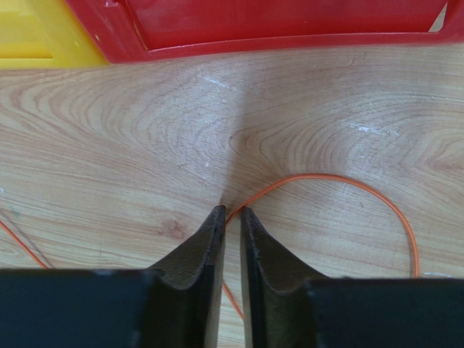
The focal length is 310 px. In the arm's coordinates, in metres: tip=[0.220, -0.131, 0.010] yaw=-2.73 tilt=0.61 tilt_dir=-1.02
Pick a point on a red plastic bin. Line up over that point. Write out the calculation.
Red plastic bin: pixel (142, 30)
Spot straight below the gripper: (233, 213)
Error right in the image ≈ -0.024 m
Error up in the image ≈ 0.076 m
Image right, in the arm's axes = (cos(yaw), sin(yaw)) = (cos(-2.73), sin(-2.73)) = (-0.916, -0.400)
Image up, in the arm's axes = (-sin(yaw), cos(yaw)) = (0.400, -0.916)
Move = error right × image right + error up × image up = -0.024 × (-0.916, -0.400) + 0.076 × (0.400, -0.916) = (0.052, -0.060) m
New position = tip + move = (0.220, -0.131) + (0.052, -0.060) = (0.272, -0.191) m
Distance to move = √(0.052² + (-0.060)²) = 0.079 m
Already lined up (within 0.02 m)? 0.079 ≥ 0.02, so no
